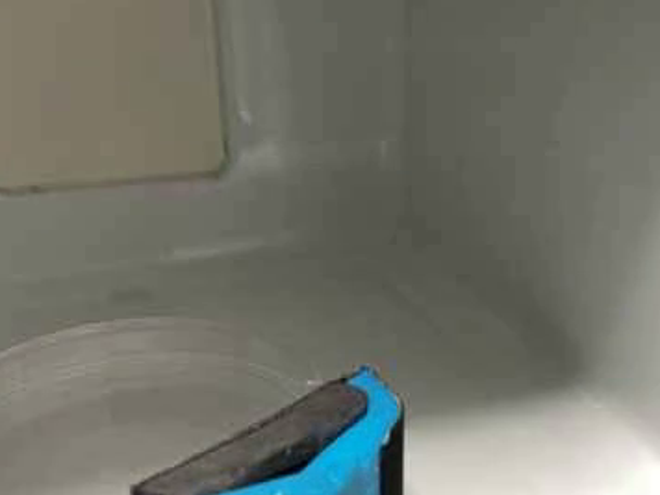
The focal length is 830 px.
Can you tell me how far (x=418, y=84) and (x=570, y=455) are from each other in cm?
19.1

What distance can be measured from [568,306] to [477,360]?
0.127ft

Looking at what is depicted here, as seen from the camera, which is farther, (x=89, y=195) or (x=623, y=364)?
(x=89, y=195)

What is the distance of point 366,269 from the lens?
376mm

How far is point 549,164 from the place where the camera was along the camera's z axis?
0.918 ft

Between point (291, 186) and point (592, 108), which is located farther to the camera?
point (291, 186)

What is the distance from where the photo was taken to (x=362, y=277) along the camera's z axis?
14.47 inches

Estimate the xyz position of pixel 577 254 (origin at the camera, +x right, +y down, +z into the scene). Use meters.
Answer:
(0.080, 0.002, 0.269)

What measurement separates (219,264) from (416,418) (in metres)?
0.153

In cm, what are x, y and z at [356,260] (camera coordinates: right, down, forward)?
(1.2, 0.6, 38.7)

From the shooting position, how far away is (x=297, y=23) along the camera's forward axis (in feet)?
1.197

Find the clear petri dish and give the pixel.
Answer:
[71,403]

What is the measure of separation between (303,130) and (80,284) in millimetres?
118

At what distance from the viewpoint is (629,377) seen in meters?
0.246

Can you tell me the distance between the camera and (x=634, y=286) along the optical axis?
0.786ft

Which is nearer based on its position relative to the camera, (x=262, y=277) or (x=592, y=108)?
(x=592, y=108)

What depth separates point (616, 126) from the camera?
0.242 metres

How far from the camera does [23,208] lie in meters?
0.352
